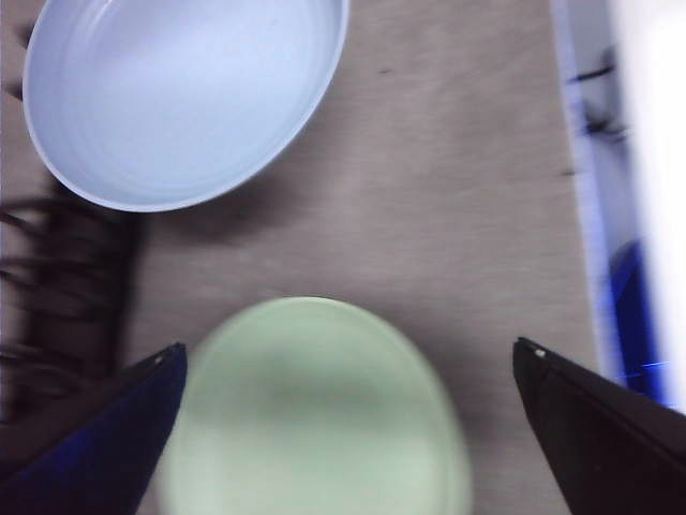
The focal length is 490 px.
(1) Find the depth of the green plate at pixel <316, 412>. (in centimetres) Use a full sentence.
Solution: The green plate at pixel <316, 412> appears at a camera distance of 31.9 cm.
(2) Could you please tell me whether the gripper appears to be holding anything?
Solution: The gripper does not appear to be holding anything, as its dark fingers are open on either side of a pale green plate.
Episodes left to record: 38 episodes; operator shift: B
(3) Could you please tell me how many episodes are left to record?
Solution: There are 38 episodes left to record.
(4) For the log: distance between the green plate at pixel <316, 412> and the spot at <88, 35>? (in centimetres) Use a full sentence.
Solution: The actual distance between the green plate at pixel <316, 412> and the spot at <88, 35> is close to 29.0 cm.
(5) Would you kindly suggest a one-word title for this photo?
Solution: Plates
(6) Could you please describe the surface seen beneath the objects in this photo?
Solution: The objects are over a plain greyish-brown surface.
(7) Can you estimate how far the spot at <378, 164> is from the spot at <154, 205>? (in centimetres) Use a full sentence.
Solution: Between the spot at <154, 205> and the spot at <378, 164>, the distance is 16.0 cm.
